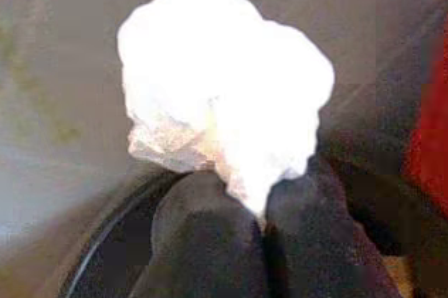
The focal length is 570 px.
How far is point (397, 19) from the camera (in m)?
0.326
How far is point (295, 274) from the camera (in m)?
0.064
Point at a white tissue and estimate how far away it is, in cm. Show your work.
Position in the image: (193, 83)
Edges: (178, 171), (256, 8)
Size in pixels = sqrt((256 - 178)**2 + (171 - 8)**2) = 181 px
True size ~ 2.9 cm
Distance = focal length * true size / size in pixels = 570 * 2.9 / 181 = 9.1 cm
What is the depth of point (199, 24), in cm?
8.6
